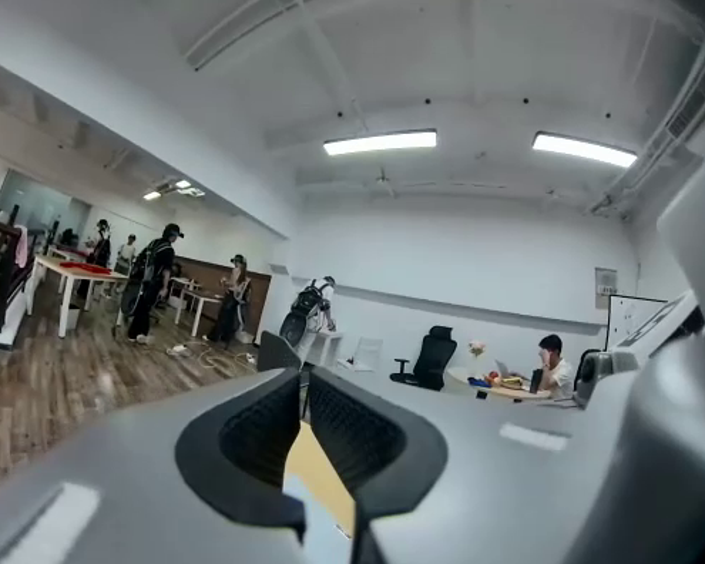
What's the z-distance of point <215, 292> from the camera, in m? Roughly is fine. 4.78 m.
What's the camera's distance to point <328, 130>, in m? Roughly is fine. Approximately 2.71 m.
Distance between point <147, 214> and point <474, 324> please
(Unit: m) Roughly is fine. ~8.47 m
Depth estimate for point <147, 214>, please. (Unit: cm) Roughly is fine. 446 cm.
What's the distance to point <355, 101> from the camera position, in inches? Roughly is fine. Roughly 68 in from the viewpoint.
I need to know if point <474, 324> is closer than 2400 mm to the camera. no
